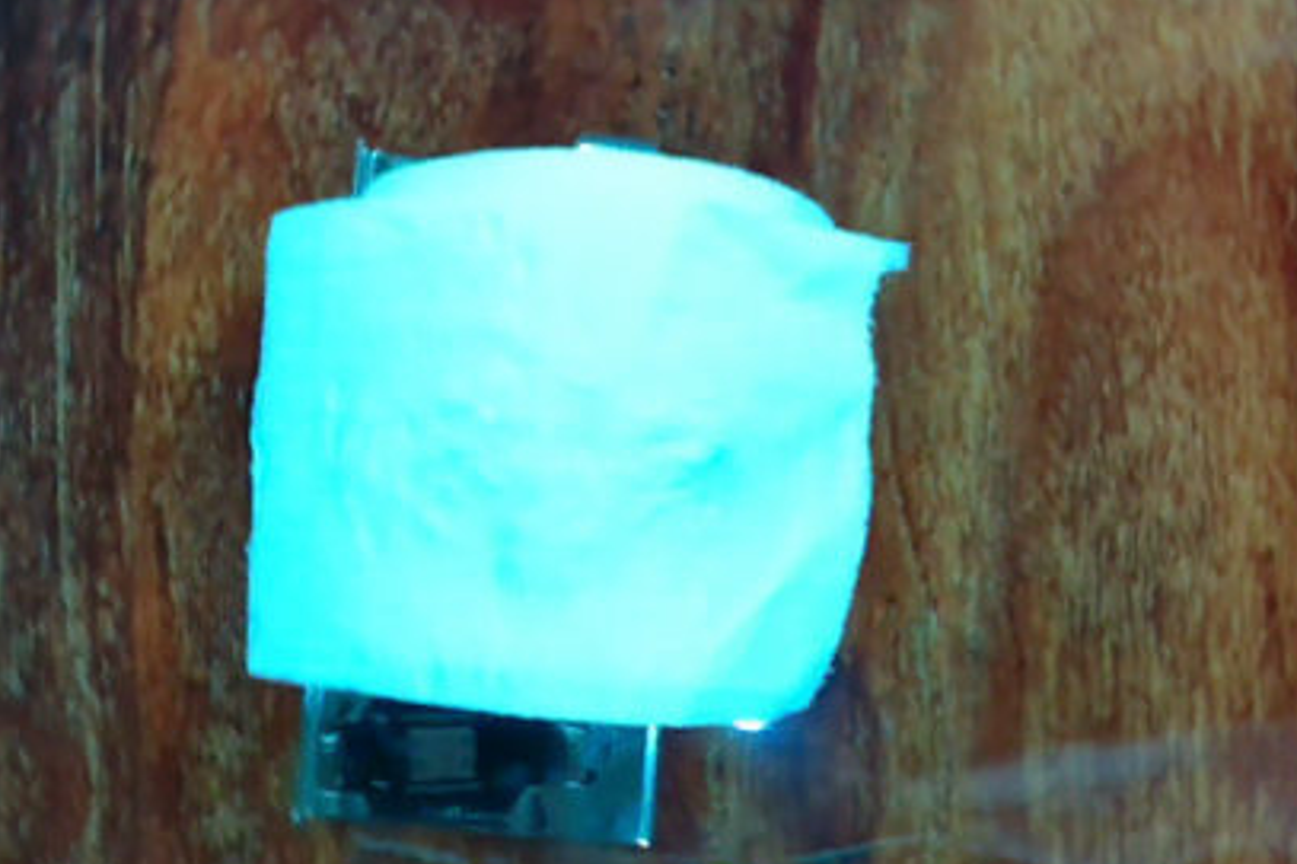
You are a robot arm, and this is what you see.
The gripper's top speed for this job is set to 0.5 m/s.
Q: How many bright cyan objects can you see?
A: There is one bright cyan object.
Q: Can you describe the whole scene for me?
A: A bright cyan, slightly wrinkled object with a loose corner sticking out sits on a brown wood-grain surface. Parts of something dark and shiny poke out from beneath it at the top and bottom. The picture is somewhat blurry, and the cyan area looks overexposed.
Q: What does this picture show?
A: It shows a pale, glowing cyan object, possibly a roll of tape or paper, resting over a shiny metallic-looking piece on a wood-grain surface.
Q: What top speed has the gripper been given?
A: 0.5 m/s
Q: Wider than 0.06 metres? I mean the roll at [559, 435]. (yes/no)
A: yes
